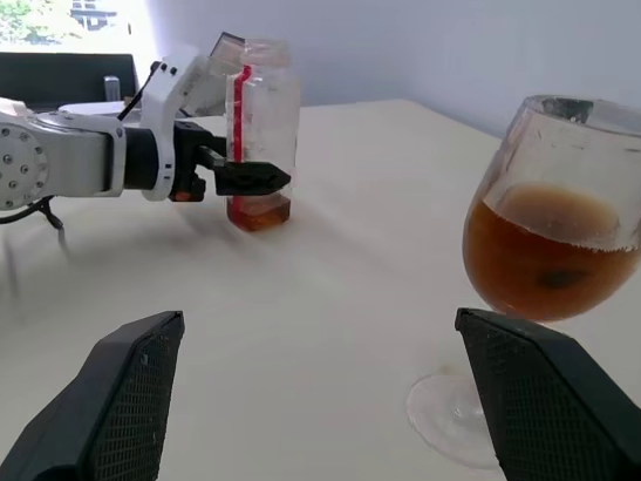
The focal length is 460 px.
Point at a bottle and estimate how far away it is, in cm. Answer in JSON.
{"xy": [264, 100], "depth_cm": 37.5}
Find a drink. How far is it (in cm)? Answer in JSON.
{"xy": [543, 258], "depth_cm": 17.8}
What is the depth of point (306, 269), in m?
0.401
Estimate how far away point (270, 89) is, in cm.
37.1
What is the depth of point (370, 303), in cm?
36.5
